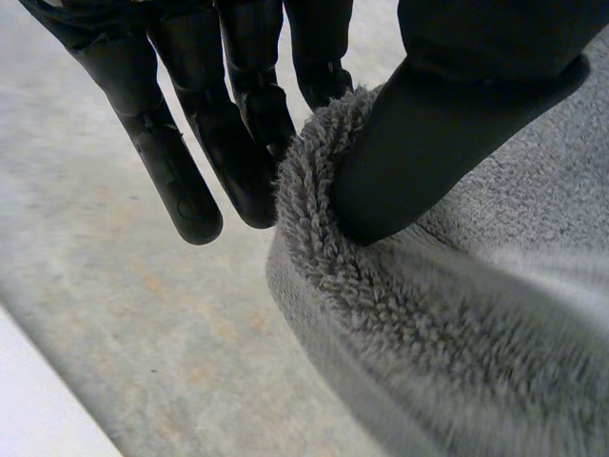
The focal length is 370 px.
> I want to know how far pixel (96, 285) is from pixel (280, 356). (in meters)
0.369 m
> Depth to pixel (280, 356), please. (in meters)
0.696 m
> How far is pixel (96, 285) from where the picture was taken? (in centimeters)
69.5 cm
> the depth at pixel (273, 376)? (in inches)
27.1 in
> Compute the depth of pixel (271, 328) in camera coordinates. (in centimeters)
70.3 cm
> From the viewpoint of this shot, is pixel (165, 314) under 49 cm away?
No
